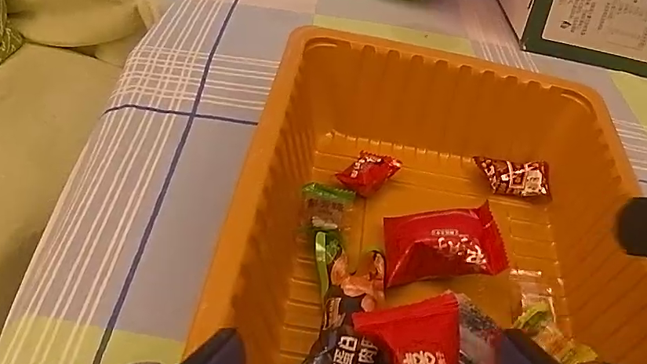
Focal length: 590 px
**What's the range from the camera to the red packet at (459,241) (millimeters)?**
301 millimeters

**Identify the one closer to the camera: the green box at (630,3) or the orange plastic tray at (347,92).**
The orange plastic tray

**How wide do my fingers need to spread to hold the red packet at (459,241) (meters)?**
0.035 meters

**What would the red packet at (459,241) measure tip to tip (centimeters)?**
6.3 centimeters

